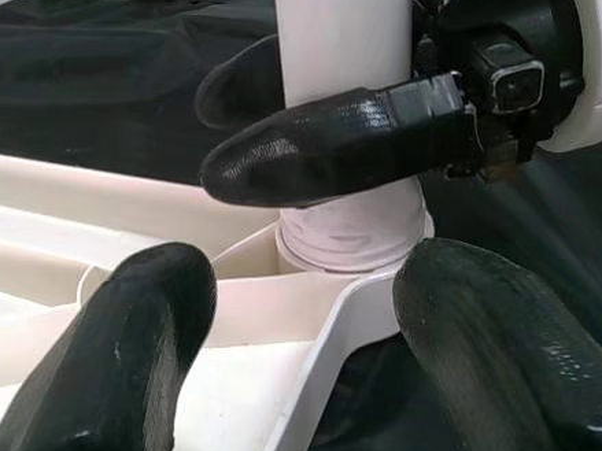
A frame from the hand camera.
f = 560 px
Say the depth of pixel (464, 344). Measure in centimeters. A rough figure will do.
~8cm.
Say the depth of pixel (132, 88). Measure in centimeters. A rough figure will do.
~36cm.
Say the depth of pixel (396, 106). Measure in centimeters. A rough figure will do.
~14cm.
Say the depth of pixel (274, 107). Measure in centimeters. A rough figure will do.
~19cm.
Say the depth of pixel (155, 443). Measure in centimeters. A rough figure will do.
~7cm.
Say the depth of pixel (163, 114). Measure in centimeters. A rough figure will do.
~33cm.
